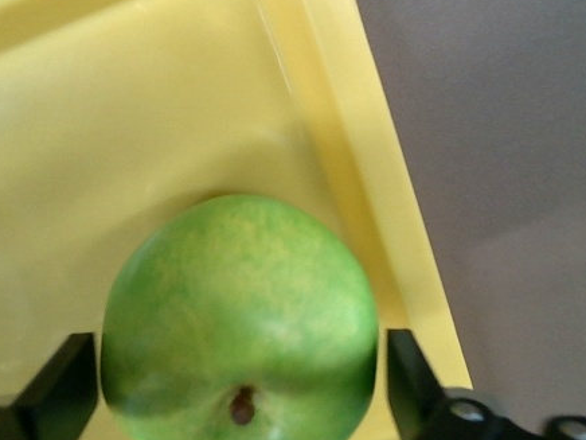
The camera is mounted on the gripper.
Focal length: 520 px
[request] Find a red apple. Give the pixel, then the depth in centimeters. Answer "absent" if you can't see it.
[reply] absent
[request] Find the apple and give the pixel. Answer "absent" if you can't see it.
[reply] column 241, row 334
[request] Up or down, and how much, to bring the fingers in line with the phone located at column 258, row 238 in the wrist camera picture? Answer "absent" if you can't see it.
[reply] absent
